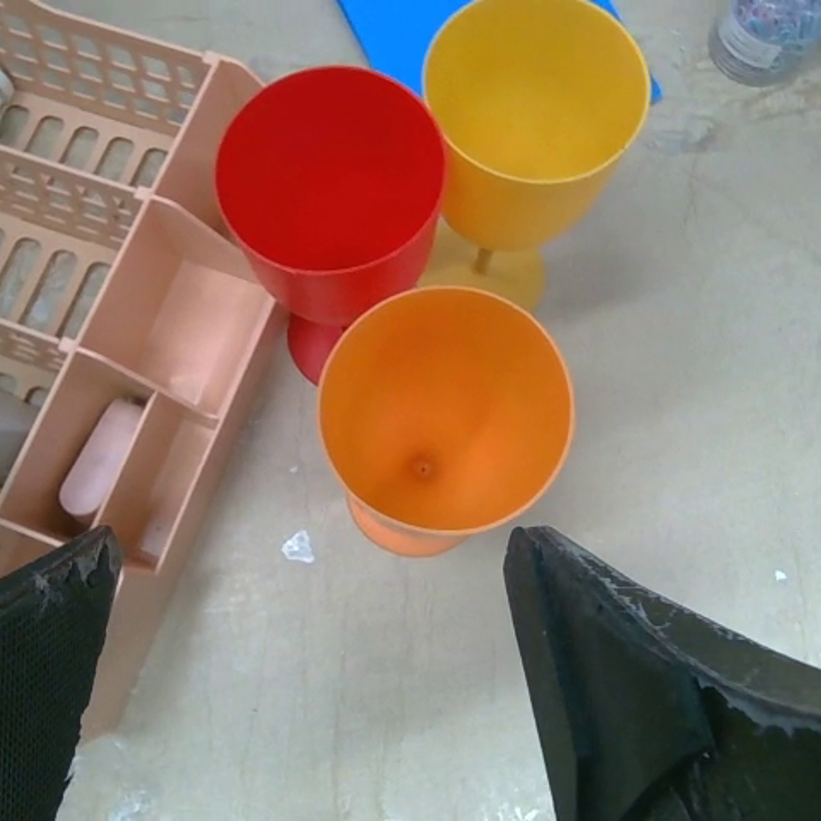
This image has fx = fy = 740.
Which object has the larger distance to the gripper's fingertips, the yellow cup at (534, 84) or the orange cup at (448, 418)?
the yellow cup
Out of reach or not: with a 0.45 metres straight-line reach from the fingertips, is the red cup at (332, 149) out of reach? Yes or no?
no
